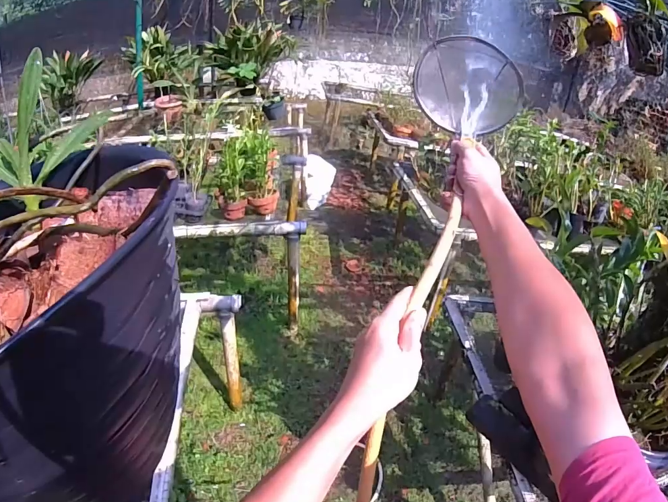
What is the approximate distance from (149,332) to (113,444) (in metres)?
0.121

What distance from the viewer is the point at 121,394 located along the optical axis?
8.91 inches

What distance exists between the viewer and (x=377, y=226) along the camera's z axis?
291.2 cm

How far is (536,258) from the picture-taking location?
1.298 ft

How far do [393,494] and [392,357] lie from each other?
4.360ft

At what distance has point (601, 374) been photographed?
28.5 centimetres

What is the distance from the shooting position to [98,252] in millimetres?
150

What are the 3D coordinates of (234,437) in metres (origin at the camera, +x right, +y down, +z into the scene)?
(-0.427, 0.770, 1.543)

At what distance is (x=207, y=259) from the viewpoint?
8.028 feet

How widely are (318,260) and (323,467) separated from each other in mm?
2250

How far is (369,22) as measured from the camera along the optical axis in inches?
164.85

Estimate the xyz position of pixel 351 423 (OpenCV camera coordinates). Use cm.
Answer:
(1.5, 15.0, 33.3)

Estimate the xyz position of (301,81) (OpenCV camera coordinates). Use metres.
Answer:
(-0.402, -2.088, 4.669)

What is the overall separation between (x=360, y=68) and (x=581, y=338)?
4766 mm

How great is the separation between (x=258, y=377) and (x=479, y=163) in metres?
1.574

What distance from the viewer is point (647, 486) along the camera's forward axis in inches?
7.14

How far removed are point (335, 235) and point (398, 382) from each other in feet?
7.951

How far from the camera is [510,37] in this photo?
274.0 cm
